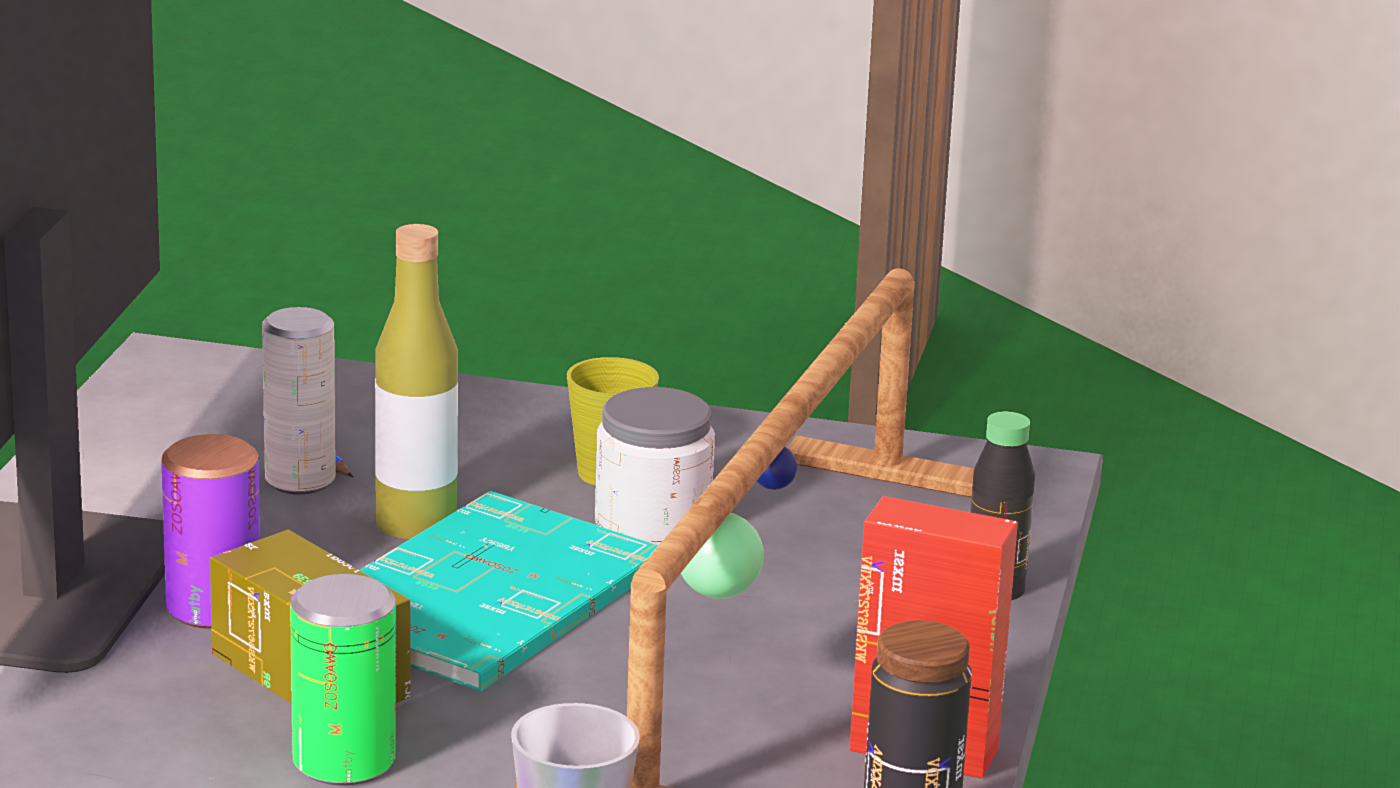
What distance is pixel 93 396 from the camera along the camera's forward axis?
8.728 feet

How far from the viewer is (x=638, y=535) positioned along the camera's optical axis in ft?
8.015

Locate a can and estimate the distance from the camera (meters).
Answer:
[205, 516], 2.279 meters

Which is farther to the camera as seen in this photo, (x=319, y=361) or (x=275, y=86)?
(x=275, y=86)

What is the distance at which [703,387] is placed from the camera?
479.0 centimetres

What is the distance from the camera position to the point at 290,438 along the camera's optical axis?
2491 millimetres

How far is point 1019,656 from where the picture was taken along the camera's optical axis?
2326 millimetres

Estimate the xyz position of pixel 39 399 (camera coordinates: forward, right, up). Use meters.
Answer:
(2.266, -0.448, -0.004)

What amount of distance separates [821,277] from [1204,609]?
1149 millimetres

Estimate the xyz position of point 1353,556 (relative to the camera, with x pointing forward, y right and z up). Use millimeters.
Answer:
(4378, 856, -213)

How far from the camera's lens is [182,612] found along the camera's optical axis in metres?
2.316

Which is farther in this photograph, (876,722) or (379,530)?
(379,530)

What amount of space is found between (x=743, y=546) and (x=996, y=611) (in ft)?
0.560

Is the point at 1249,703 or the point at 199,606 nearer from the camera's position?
the point at 199,606

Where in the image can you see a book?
[503, 584]

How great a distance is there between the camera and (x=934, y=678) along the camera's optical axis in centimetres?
201.8

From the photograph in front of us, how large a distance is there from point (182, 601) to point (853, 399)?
2247mm

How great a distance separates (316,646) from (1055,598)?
1.925ft

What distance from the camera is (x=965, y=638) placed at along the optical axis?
204.3 cm
